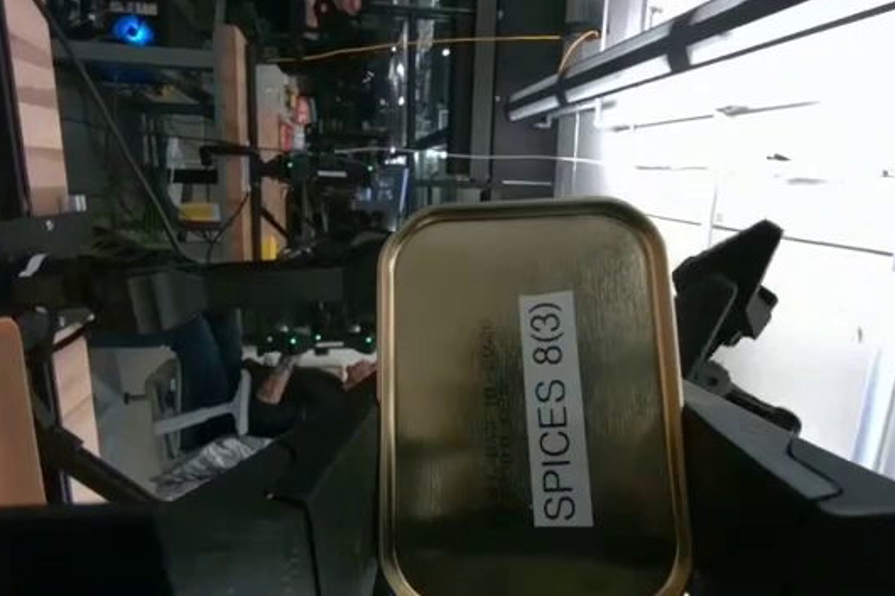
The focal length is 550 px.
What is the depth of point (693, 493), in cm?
8.3
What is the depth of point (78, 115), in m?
2.003
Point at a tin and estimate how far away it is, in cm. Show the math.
Location: (531, 402)
Edge pixels: (382, 397), (679, 397)
Span in the image = 679 − 382 = 297 px
Actual span ≈ 4.8 cm
Depth = focal length × actual span ÷ span in the image = 550 × 4.8 ÷ 297 = 8.9 cm
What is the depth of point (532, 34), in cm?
495.0
